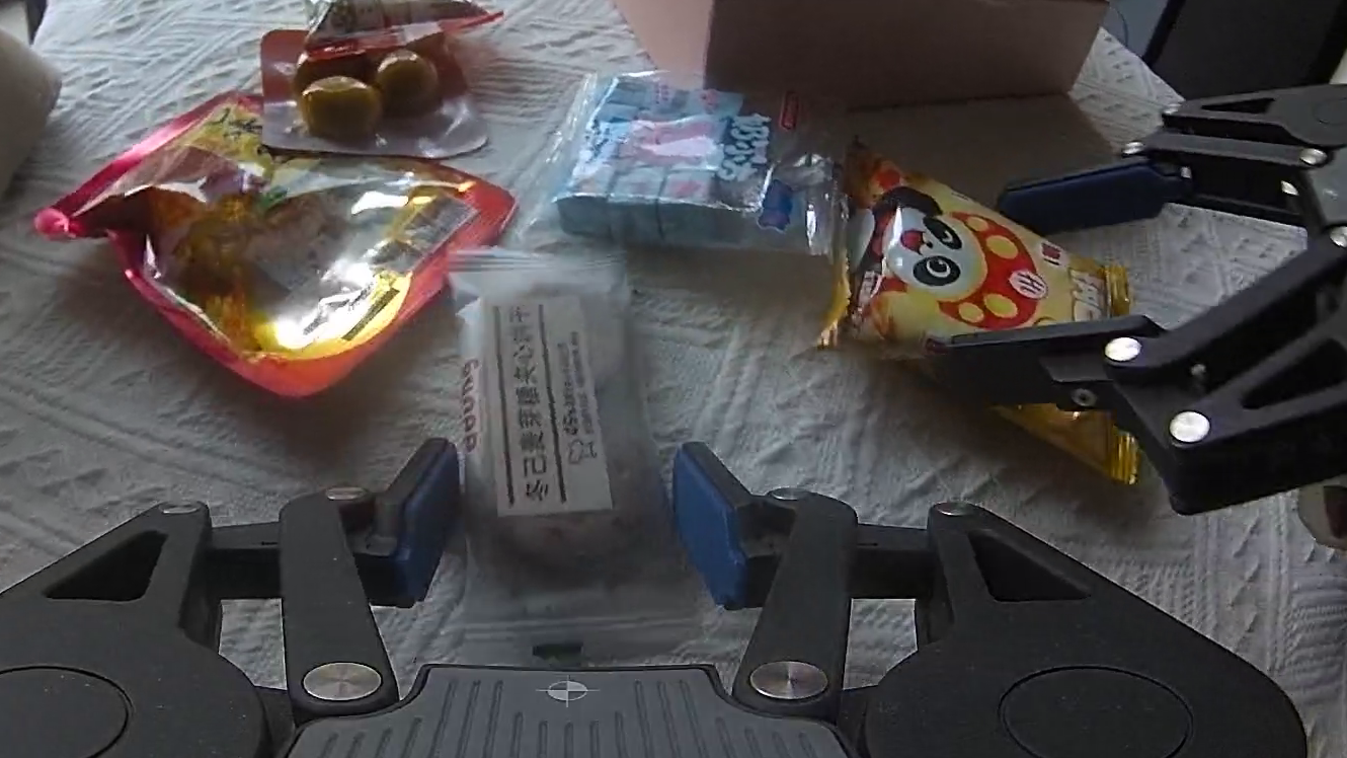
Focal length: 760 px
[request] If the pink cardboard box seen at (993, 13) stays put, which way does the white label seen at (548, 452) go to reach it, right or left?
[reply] right
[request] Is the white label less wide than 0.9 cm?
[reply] no
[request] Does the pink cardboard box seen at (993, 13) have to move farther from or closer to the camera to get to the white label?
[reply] closer
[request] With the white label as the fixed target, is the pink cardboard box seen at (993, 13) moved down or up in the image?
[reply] down
